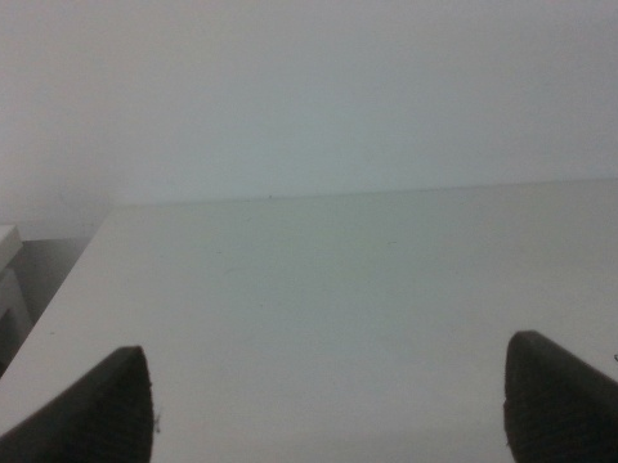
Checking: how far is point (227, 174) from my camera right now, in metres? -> Around 0.628 m.
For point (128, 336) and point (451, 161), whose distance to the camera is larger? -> Point (451, 161).
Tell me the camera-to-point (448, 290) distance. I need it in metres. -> Around 0.450 m.
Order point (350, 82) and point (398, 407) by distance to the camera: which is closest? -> Point (398, 407).
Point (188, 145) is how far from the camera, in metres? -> Around 0.615 m.
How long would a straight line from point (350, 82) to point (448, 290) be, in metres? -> Around 0.246 m.
